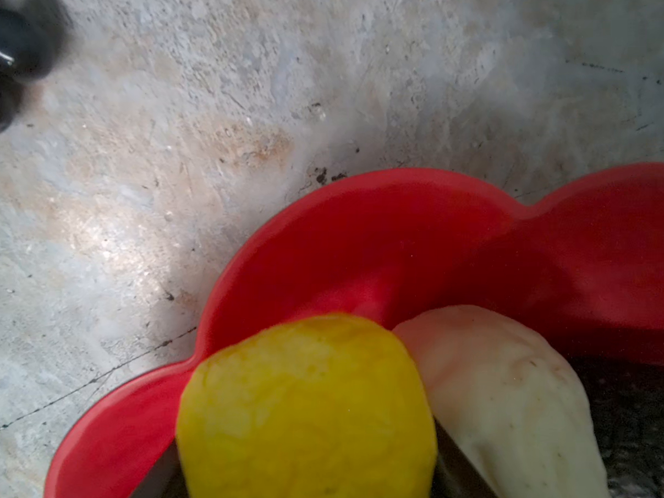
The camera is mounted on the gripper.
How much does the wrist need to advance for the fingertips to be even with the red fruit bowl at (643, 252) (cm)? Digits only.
3.4
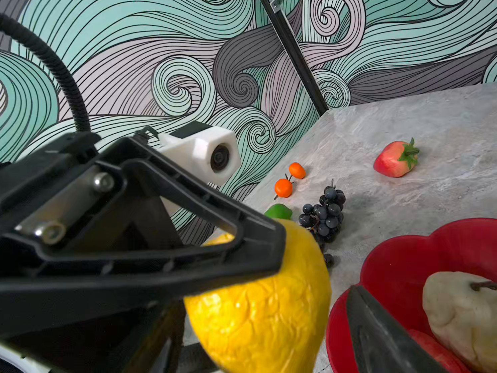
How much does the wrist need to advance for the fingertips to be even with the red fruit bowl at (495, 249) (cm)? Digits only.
10.5
